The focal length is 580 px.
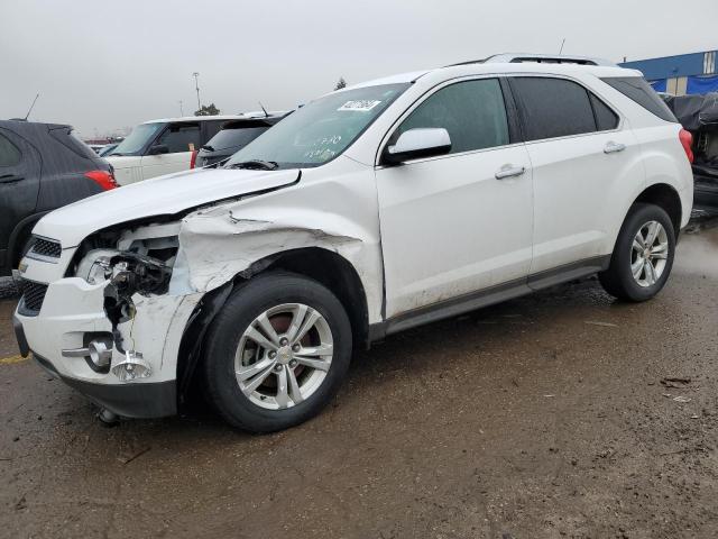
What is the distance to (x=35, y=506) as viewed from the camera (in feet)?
8.14

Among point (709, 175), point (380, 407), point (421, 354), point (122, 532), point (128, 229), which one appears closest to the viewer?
point (122, 532)

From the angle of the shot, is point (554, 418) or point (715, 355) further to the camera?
point (715, 355)

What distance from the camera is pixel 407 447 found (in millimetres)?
2801

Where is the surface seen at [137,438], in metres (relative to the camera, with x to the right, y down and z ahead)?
(-1.15, 0.87, 3.02)

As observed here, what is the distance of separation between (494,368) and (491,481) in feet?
4.06

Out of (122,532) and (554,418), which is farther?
(554,418)

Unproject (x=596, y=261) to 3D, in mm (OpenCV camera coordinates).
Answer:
(1733, -61, 4262)

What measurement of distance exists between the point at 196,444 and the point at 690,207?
4.26 m

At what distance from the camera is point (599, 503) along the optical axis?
7.61 feet

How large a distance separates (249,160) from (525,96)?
186 centimetres

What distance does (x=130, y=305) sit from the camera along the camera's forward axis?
2582mm

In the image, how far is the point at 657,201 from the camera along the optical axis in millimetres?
4727

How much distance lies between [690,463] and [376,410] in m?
1.51

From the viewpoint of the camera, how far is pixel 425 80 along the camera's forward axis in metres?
3.49

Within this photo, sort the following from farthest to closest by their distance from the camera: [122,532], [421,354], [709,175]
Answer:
1. [709,175]
2. [421,354]
3. [122,532]

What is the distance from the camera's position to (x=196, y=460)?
279 centimetres

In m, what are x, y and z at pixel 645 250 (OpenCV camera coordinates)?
(2.25, -0.15, 4.58)

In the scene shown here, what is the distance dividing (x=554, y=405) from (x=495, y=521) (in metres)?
1.07

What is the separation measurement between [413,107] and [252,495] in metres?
2.24

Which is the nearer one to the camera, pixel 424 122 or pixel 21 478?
pixel 21 478

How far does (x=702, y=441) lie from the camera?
272cm

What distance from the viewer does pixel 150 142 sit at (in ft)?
31.5
